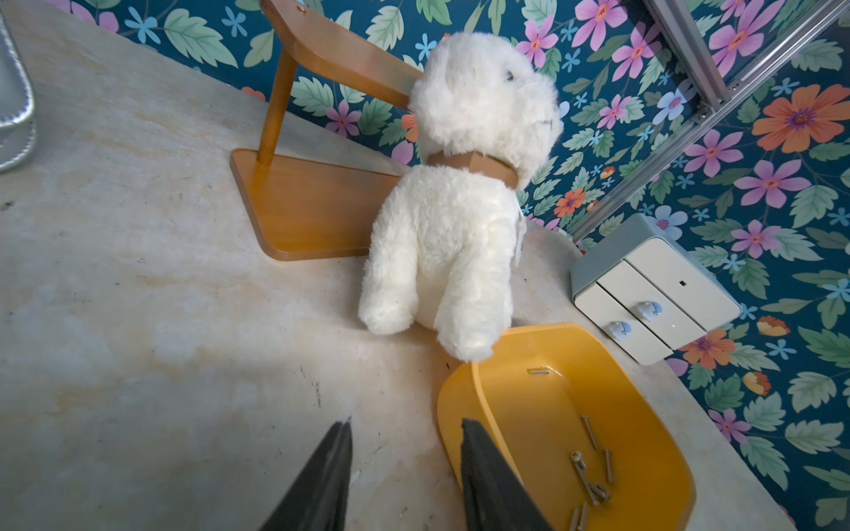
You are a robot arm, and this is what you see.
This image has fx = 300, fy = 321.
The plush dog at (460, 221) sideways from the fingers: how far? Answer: About 35 millimetres right.
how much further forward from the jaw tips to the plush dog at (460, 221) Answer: Close to 144 millimetres.
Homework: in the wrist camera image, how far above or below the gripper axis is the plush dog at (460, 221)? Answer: Should be 18 millimetres up.
